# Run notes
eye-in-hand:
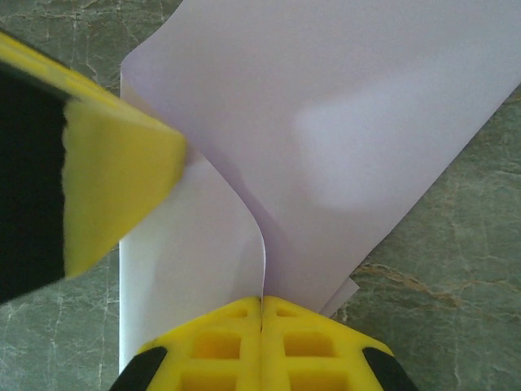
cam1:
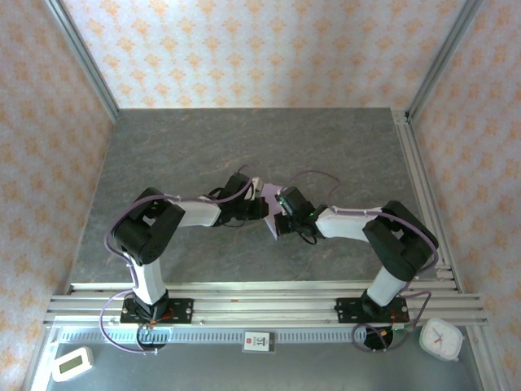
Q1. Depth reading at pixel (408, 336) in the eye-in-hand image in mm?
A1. Approx. 86 millimeters

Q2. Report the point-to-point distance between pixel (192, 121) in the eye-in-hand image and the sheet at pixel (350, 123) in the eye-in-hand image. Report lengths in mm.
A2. Approx. 50 millimeters

